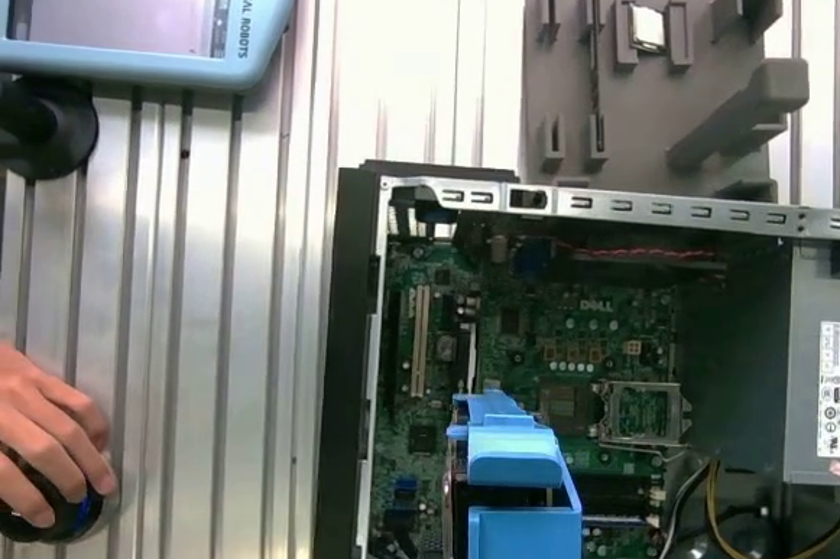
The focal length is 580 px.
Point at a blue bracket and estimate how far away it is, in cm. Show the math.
Pixel: (525, 549)
Edge pixels: (469, 527), (580, 518)
Apparent size = √((580 - 469)² + (527 - 518)²) = 111 px
Physical size ≈ 2.1 cm
Distance from the camera = focal length · physical size / apparent size = 580 · 2.1 / 111 = 11.0 cm
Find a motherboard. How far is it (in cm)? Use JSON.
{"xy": [583, 351], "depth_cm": 46.0}
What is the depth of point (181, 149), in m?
0.469
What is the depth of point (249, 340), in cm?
46.4
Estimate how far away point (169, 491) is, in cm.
45.6
